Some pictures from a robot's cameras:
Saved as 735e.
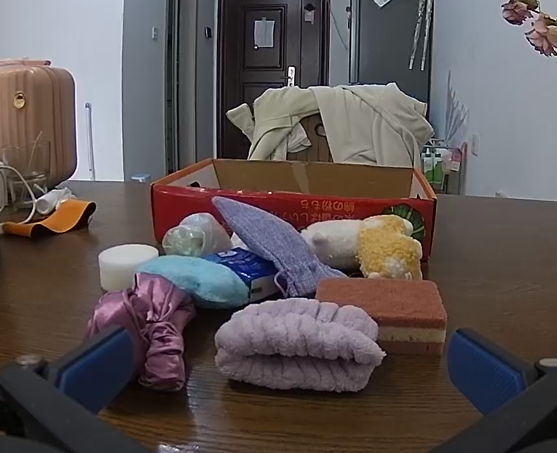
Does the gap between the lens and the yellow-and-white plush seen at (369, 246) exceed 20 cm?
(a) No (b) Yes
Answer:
b
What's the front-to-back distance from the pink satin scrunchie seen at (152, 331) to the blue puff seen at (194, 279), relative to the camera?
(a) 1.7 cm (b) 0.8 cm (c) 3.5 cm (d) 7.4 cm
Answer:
d
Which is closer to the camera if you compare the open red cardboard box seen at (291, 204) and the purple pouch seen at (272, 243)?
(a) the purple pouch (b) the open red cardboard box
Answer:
a
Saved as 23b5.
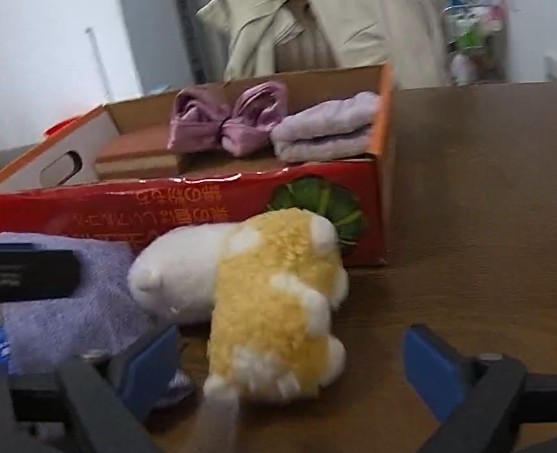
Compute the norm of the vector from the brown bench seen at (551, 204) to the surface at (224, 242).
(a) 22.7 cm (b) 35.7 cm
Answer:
a
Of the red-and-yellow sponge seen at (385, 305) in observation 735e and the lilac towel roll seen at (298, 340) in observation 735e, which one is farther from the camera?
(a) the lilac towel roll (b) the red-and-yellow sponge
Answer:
b
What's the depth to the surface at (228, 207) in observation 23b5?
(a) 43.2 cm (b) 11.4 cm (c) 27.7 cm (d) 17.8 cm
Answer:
c
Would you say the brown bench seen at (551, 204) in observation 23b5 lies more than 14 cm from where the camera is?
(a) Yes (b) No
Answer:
a
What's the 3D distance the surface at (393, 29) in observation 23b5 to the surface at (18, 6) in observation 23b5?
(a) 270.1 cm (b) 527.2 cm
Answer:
a
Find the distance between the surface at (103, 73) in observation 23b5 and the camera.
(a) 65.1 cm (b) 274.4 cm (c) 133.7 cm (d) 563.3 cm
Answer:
b
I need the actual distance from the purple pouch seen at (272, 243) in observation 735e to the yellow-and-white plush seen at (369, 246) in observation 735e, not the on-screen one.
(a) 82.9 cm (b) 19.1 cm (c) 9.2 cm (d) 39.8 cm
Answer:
c
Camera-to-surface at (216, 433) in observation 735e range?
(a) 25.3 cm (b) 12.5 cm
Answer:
a
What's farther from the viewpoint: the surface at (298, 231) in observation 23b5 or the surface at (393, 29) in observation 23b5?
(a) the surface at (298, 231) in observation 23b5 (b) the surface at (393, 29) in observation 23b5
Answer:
b
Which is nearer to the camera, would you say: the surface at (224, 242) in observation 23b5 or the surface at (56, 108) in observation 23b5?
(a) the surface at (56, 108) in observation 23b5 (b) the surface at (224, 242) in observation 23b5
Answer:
b
